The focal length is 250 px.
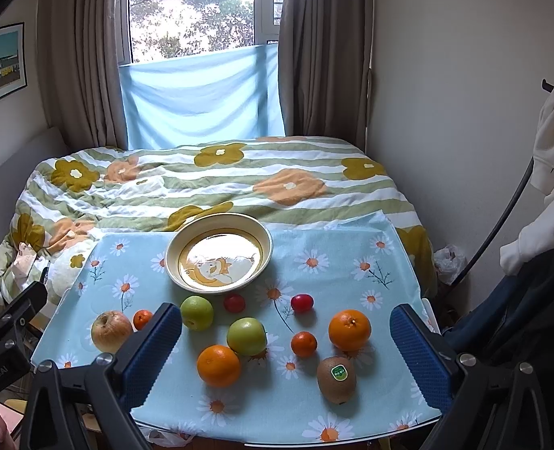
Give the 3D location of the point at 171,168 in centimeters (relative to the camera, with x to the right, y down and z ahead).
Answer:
(-52.2, -28.2, 112.8)

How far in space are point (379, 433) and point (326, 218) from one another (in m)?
0.686

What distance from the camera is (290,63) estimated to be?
1245mm

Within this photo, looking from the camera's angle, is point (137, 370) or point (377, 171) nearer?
point (137, 370)

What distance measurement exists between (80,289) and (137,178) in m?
0.885

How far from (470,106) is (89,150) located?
6.588 feet

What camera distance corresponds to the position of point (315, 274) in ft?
1.392

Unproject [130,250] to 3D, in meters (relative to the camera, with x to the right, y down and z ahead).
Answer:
(-0.326, 0.052, 0.479)

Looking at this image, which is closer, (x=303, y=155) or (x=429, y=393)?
(x=429, y=393)

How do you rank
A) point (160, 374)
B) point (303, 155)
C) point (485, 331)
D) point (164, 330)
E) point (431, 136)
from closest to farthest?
point (164, 330), point (160, 374), point (485, 331), point (431, 136), point (303, 155)

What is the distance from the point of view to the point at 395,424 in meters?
0.210

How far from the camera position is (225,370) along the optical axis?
0.844 feet

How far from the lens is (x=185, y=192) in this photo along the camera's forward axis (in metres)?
0.996

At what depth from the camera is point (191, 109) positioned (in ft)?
4.845

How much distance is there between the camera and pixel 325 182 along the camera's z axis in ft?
3.314

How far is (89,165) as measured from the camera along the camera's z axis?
45.27 inches

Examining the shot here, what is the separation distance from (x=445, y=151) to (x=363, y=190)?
0.390 metres

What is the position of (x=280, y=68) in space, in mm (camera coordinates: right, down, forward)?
(14, -946, 1274)

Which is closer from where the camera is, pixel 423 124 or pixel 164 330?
pixel 164 330

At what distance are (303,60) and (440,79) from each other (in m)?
0.835

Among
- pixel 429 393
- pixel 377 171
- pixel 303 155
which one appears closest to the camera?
pixel 429 393

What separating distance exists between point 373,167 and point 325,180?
0.272 m

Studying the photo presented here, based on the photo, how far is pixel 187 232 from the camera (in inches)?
18.82
